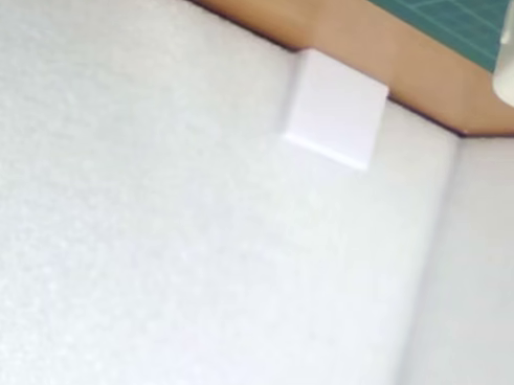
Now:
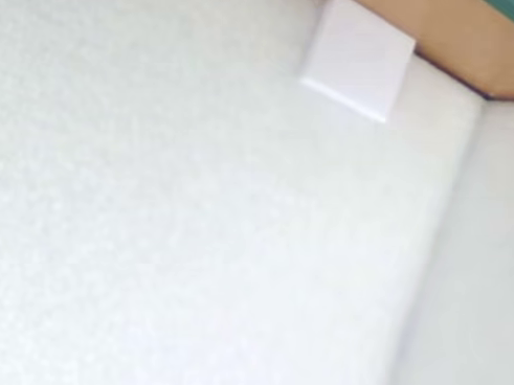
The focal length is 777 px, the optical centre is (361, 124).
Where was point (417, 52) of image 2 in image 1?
[390, 98]
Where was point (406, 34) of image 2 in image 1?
[379, 82]
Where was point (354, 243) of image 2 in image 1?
[345, 289]
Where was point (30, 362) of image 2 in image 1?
out of view
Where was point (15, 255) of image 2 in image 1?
[15, 336]
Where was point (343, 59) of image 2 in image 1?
[321, 112]
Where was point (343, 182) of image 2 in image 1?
[330, 231]
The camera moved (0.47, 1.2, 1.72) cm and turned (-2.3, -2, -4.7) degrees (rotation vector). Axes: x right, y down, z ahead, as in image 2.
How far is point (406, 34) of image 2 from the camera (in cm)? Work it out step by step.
Match in image 1: (379, 82)
Lens distortion: small
Corrected for the turn = (379, 82) rotated by (2.3, 2, 4.7) degrees = (411, 53)
Shift in y = 53 − 34 = 19 px
Pixels from centre = 53 − 124 = -71 px
Depth = (focal length × move down − pixels from centre × move ahead) ÷ shift = (777 × 1.2 − (-71) × 1.72) ÷ 19 = (932.4 − (-122.12)) ÷ 19 = 1054.52 ÷ 19 = 55.5 cm
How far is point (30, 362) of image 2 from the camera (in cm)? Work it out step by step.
Match in image 1: out of view, so can't triangulate
Depth by eye ≈ 44.0 cm
